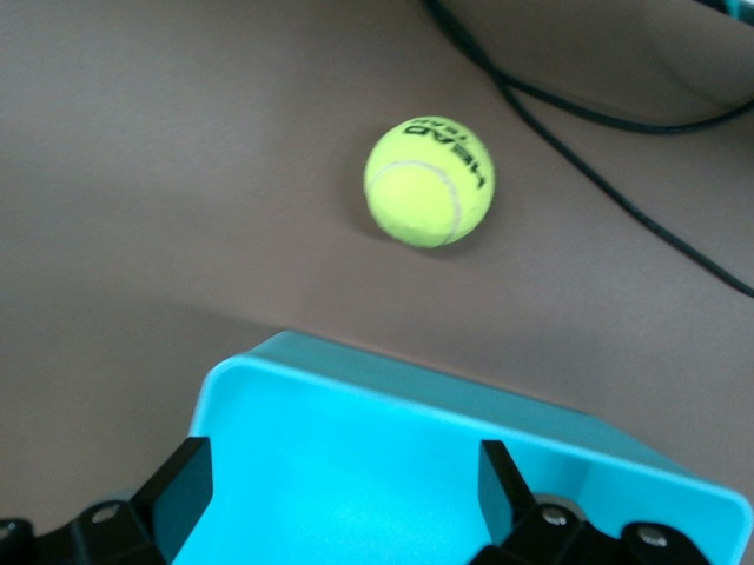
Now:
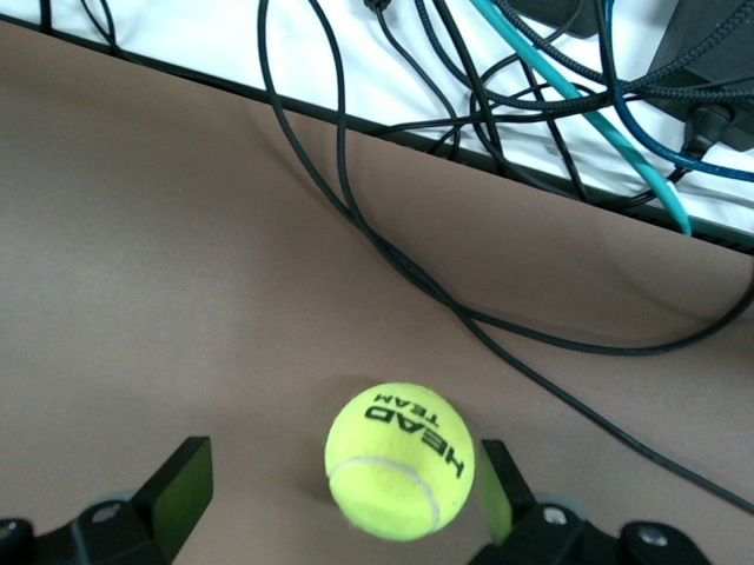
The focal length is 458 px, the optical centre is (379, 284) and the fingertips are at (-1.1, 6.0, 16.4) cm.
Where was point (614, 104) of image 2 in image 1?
out of view
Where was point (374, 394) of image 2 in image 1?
[411, 121]
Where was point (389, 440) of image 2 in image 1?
[423, 148]
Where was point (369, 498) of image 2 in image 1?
[401, 197]
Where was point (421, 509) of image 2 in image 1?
[445, 207]
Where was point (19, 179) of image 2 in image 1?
out of view
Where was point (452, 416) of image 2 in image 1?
[479, 143]
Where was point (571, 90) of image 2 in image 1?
out of view
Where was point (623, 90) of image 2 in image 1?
out of view
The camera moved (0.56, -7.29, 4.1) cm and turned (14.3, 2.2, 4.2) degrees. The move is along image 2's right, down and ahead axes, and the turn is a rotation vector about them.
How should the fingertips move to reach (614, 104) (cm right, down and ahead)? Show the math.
In image 1: out of view, so can't triangulate
Estimated depth ~ 22.2 cm
Right of the camera ~ 11.5 cm
Down from the camera ~ -8.9 cm
From the fingertips = (right, down, depth) - fingertips = (11.5, -8.9, 22.2) - (-1.1, 6.0, 16.4) = (12.6, -14.9, 5.8) cm
Between the fingers? no
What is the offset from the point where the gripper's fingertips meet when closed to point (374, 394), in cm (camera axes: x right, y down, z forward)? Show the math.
In image 1: (411, 121)
Lens distortion: small
Corrected for the turn = (411, 121) rotated by (-14.3, -2.2, -4.2) degrees = (385, 241)
Shift in y = 241 - 394 = -153 px
Pixels from centre = 241 - 284 = -43 px
Depth = (focal length * move down - pixels from centre * move ahead) / shift = (458 * (-7.29) - (-43) * 4.1) / (-153) = (-3338.82 - (-176.3)) / (-153) = -3162.52 / (-153) = 20.7 cm
Right of the camera = (x - centre x) * depth / focal length = (374 - 379) * 20.7 / 458 = -0.2 cm
Down from the camera = (y - centre y) * depth / focal length = (394 - 284) * 20.7 / 458 = 5.0 cm
From the fingertips = (right, down, depth) - fingertips = (-0.2, 5.0, 20.7) - (-1.1, 6.0, 16.4) = (0.9, -1.0, 4.3) cm
Between the fingers? no
